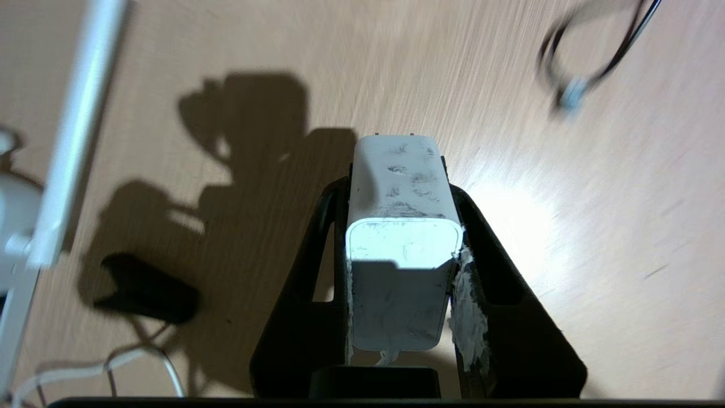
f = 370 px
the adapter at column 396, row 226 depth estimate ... 94mm
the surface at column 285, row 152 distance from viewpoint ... 228mm
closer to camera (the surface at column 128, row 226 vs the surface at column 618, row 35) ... the surface at column 618, row 35
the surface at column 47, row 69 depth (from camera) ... 236mm
